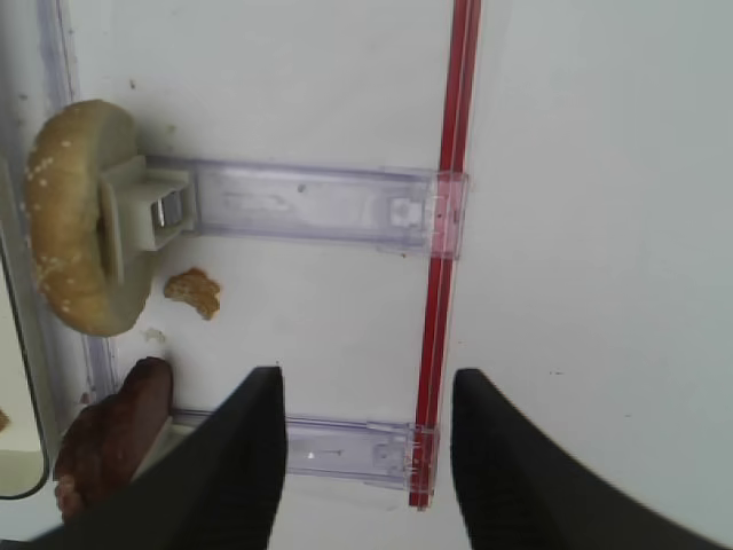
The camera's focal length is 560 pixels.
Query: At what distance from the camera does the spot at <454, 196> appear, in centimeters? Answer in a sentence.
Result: By my estimate, the spot at <454, 196> is 23.9 cm from the camera.
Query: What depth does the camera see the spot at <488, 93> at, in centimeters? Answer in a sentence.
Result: The distance between the lens and the spot at <488, 93> is 22.2 cm.
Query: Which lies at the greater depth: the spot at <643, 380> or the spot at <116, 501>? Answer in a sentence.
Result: Checking the spot at <643, 380> against the spot at <116, 501>, the farther from the camera turns out to be the spot at <643, 380>.
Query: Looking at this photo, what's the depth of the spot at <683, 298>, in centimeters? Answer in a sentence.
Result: From the lens, the spot at <683, 298> is about 24.9 cm away.
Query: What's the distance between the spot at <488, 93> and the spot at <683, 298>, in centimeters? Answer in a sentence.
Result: The direct distance between the spot at <488, 93> and the spot at <683, 298> works out to 12.6 cm.
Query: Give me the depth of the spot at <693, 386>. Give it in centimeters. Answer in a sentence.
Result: Relative to the camera, the spot at <693, 386> sits at a depth of 26.5 cm.
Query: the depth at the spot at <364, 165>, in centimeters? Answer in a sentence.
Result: The spot at <364, 165> sits 23.6 cm from the camera.
